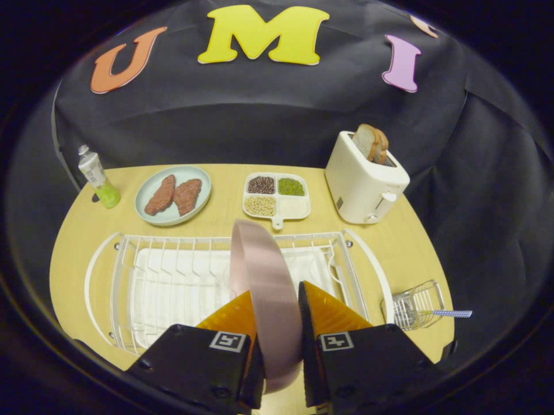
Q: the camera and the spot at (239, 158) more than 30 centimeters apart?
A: yes
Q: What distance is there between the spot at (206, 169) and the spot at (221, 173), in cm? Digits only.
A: 6.0
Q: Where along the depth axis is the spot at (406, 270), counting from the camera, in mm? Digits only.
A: 341
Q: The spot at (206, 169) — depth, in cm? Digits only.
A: 53.3
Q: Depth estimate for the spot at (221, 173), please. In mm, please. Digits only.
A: 522
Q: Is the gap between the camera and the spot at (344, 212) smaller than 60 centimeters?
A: yes
